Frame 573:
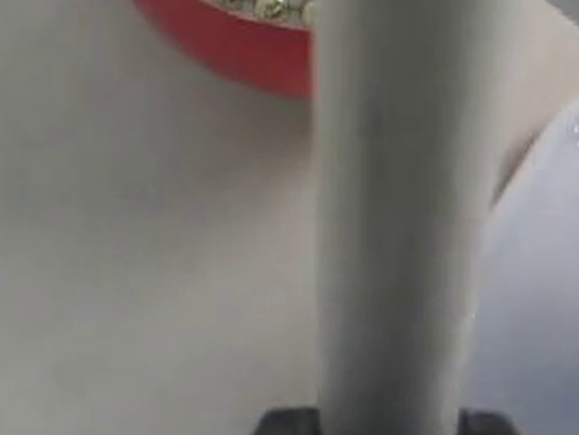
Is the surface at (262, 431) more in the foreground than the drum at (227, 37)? Yep
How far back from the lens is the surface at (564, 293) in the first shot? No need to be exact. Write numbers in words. Thirty-six centimetres
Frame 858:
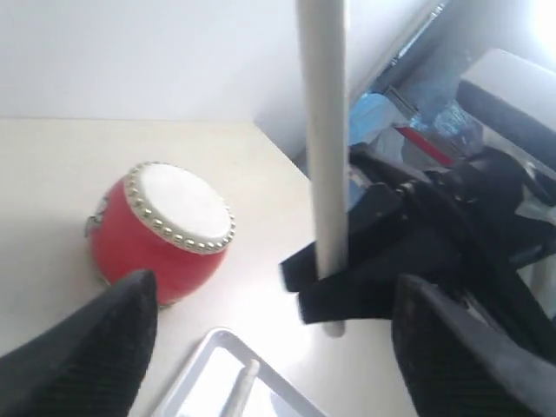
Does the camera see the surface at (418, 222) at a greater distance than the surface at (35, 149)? Nope
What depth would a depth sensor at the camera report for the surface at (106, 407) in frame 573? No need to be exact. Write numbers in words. Thirty-seven centimetres
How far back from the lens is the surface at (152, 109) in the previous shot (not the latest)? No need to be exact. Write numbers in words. Thirty-eight centimetres
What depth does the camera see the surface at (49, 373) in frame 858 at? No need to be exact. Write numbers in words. Seven centimetres
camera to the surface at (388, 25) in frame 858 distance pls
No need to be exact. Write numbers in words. One hundred twenty-four centimetres
